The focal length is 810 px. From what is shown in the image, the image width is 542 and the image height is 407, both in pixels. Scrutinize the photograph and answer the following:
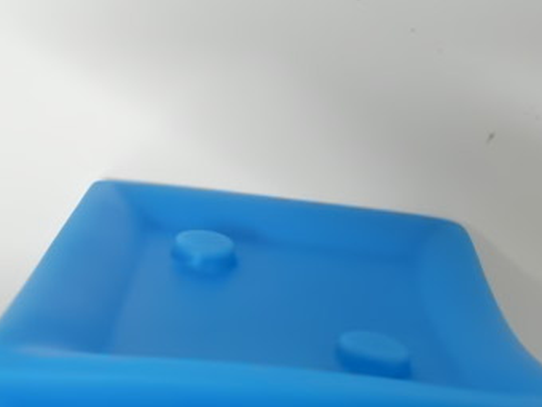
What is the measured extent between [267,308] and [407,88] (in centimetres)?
4.2

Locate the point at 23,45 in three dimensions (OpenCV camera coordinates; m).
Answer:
(-0.033, -0.021, 0.108)

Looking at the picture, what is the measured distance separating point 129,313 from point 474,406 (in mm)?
33

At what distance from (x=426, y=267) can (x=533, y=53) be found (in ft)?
0.111

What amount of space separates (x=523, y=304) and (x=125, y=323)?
6.6cm

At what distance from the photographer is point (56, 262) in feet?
0.281

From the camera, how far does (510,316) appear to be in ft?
0.392

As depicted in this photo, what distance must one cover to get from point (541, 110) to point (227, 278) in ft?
0.169

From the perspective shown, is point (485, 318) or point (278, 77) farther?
point (278, 77)

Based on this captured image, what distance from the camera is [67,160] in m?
0.113

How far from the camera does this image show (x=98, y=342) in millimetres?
74

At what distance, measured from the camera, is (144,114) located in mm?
111

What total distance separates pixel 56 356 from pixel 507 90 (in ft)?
0.231

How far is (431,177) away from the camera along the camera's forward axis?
4.46 inches

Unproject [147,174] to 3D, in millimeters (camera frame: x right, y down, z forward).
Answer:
(-17, -4, 113)

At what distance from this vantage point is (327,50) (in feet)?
0.355

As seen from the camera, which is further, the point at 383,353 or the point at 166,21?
the point at 166,21

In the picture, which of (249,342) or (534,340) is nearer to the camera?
(249,342)

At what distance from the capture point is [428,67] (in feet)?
0.357

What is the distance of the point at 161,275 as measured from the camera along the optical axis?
88 millimetres

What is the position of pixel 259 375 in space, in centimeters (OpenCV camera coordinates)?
(-0.1, 1.5, 6.9)
